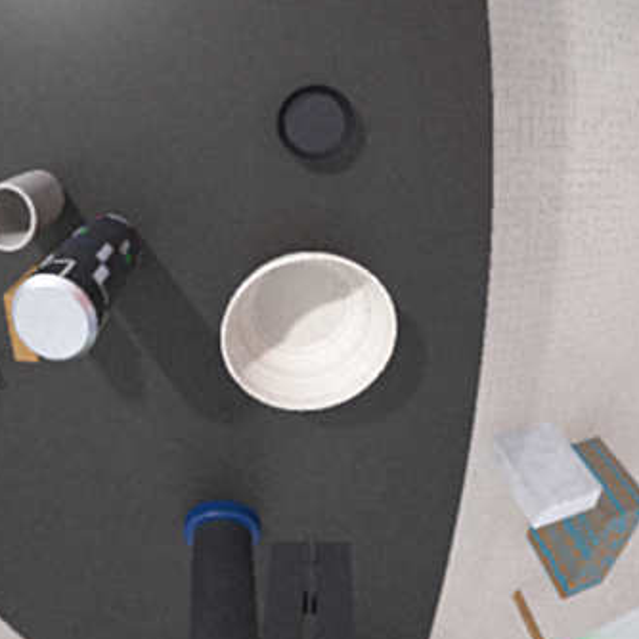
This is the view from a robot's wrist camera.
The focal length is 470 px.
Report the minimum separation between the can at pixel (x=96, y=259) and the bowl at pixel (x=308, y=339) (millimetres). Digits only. 73
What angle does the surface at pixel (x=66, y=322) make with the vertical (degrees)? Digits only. 90
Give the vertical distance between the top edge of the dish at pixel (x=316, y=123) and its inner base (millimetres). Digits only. 10
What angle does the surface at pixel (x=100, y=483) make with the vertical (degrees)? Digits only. 90
